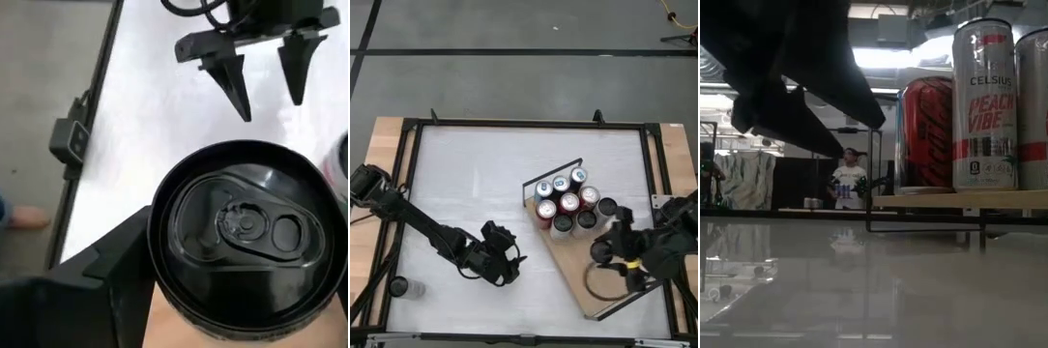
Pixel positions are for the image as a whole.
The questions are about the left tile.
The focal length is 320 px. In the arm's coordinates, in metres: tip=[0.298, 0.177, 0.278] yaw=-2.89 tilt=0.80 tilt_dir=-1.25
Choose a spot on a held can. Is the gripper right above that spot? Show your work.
Held can: at (243, 230)
Going straight down, the gripper lands at: (242, 228)
Error right in the image ≈ 0.000 m
Error up in the image ≈ -0.005 m
Image right, in the arm's axes = (cos(yaw), sin(yaw)) = (cos(-2.89), sin(-2.89)) = (-0.969, -0.249)
Image up, in the arm's axes = (-sin(yaw), cos(yaw)) = (0.249, -0.969)
Move = error right × image right + error up × image up = 0.000 × (-0.969, -0.249) + (-0.005) × (0.249, -0.969) = (-0.001, 0.005) m
Goal = tip + move = (0.298, 0.177) + (-0.001, 0.005) = (0.297, 0.182) m
Length of the move = √((-0.001)² + 0.005²) = 0.005 m
Lined up (within 0.02 m)? 0.005 < 0.02, so yes
